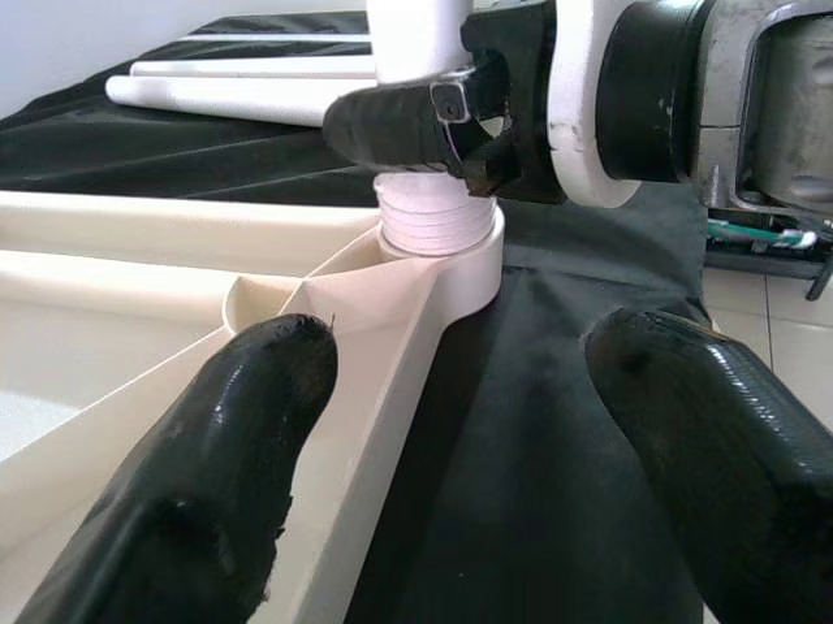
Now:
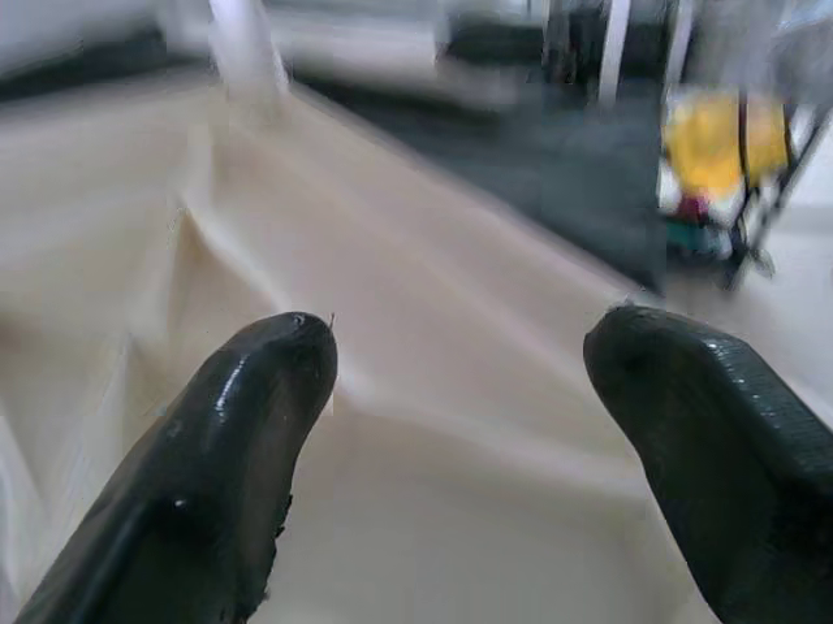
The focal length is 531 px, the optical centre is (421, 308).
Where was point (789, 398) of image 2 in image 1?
on the gripper
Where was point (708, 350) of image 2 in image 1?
on the gripper
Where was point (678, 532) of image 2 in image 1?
on the gripper
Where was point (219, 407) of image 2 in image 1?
on the gripper
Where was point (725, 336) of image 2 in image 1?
on the gripper
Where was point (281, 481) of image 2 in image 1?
on the gripper
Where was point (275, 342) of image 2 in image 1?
on the gripper
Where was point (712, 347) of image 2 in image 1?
on the gripper
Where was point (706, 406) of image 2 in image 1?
on the gripper
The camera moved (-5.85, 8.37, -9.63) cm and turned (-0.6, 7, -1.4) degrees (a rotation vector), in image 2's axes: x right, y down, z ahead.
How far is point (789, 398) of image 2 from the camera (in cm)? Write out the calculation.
Same point in image 1: it moves with the camera, so can't triangulate
Estimated depth ≈ 6.5 cm
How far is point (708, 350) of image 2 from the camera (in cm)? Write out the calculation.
Same point in image 1: it moves with the camera, so can't triangulate
Estimated depth ≈ 7.2 cm
